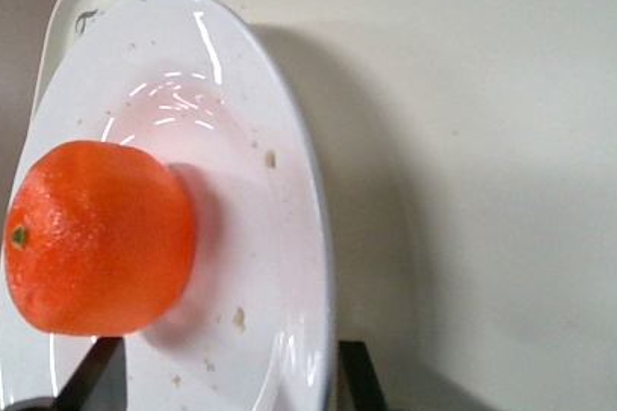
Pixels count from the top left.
What does the arm have to do, in the gripper's frame, to bring its fingertips to the plate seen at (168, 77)?
A. 2.8 cm to the left; 8.2 cm down; 7.2 cm forward B. 2.8 cm to the left; 8.2 cm up; 7.2 cm forward C. 2.8 cm to the right; 8.2 cm up; 7.2 cm forward D. 2.8 cm to the right; 8.2 cm down; 7.2 cm forward
B

Lateral offset, tool tip to the orange seen at (97, 244)?
A. 4.4 cm to the left B. 4.4 cm to the right
A

The distance from the gripper fingertips to the tray seen at (511, 49) is what?
A. 11.4 cm B. 5.2 cm C. 1.1 cm D. 2.4 cm
A

